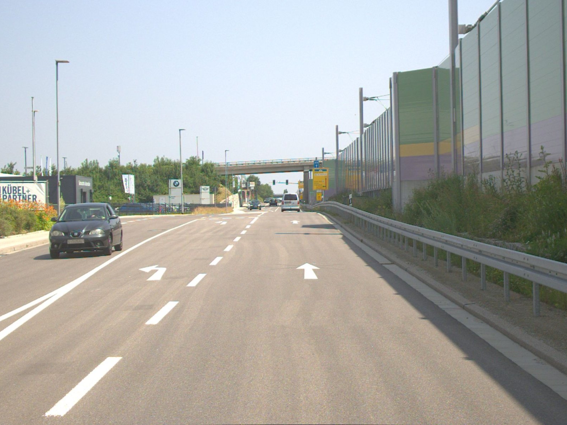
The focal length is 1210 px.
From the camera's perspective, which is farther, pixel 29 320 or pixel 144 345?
pixel 29 320

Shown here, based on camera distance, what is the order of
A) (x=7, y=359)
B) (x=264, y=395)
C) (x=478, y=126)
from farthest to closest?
(x=478, y=126) → (x=7, y=359) → (x=264, y=395)

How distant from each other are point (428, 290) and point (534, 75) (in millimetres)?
11772

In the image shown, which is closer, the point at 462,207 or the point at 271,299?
the point at 271,299

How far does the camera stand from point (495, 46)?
35.8m

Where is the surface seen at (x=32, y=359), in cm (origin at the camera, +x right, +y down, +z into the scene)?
(-236, 138, 1148)

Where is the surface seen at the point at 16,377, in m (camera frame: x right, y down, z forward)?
(-2.32, 1.42, 10.54)

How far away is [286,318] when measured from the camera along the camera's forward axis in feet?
50.2

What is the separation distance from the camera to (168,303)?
17465 millimetres

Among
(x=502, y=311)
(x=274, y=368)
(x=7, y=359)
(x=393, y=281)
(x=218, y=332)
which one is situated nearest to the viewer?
(x=274, y=368)

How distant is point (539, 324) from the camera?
14.1 metres

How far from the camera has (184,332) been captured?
1360 centimetres

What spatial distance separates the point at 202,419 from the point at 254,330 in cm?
544

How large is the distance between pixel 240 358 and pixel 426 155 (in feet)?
130

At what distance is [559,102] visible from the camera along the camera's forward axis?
2734 cm

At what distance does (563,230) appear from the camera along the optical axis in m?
21.4

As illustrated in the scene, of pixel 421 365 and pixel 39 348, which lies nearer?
pixel 421 365

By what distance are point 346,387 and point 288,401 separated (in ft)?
2.64

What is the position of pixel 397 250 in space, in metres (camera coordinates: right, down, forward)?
(2.96, 0.98, 31.58)

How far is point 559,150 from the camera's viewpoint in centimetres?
2741

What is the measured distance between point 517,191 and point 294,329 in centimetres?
1511

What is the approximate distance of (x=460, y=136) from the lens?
164ft

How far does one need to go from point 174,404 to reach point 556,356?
4030 millimetres
